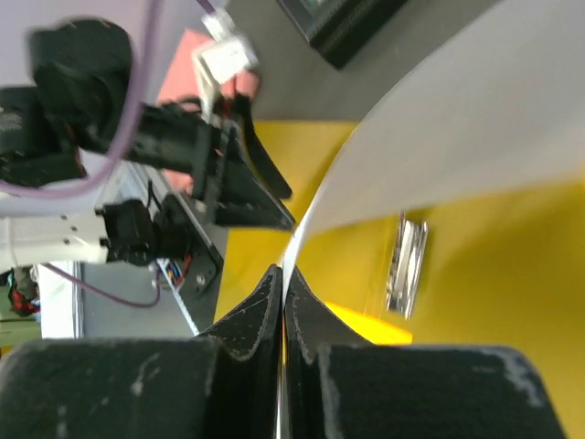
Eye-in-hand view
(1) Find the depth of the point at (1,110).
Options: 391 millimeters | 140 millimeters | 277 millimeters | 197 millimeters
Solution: 277 millimeters
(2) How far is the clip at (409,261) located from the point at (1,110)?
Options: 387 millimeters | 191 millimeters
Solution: 387 millimeters
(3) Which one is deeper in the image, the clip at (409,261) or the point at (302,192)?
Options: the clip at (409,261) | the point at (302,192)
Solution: the point at (302,192)
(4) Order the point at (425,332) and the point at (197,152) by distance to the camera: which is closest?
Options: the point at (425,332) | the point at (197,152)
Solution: the point at (197,152)
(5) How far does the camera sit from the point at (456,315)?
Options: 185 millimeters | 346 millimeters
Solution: 346 millimeters
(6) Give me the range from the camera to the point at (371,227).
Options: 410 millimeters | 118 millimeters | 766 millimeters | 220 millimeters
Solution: 410 millimeters
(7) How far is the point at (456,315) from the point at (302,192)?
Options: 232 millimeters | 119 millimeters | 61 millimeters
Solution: 232 millimeters
